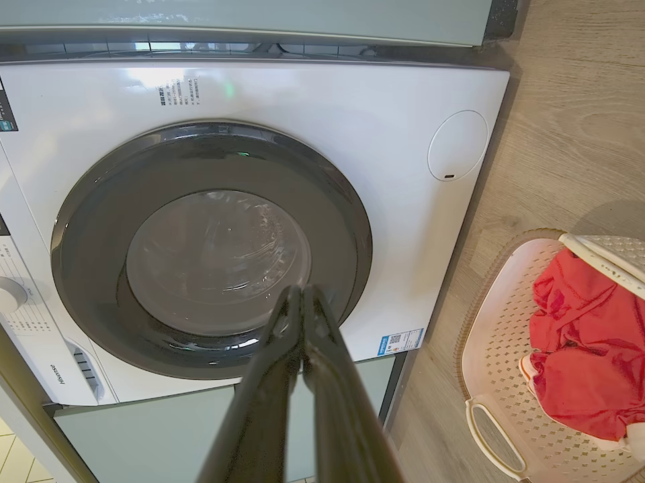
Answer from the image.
the surface at (41,169) camera depth	0.391 m
3D dist the surface at (41,169) to the surface at (42,431)	0.526 m
measured distance the surface at (437,193) to the surface at (136,185)	0.473 m
the surface at (437,193) camera depth	0.592 m
distance from camera to the surface at (24,101)	0.354 m
the surface at (42,431) vs the surface at (136,185) closest	The surface at (136,185)
the surface at (230,237) depth value	0.536 m
